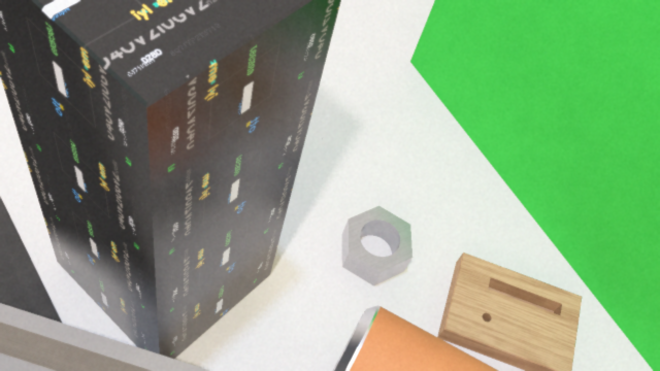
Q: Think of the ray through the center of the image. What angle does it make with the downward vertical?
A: ~33°
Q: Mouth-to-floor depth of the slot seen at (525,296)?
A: ~10 mm
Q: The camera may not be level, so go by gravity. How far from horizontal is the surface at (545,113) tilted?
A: ~90°
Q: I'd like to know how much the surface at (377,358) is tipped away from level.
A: ~9°
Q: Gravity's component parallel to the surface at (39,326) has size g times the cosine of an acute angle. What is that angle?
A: ~90°
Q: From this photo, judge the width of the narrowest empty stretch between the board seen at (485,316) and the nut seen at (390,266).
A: ~25 mm
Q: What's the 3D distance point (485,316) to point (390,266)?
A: ~54 mm
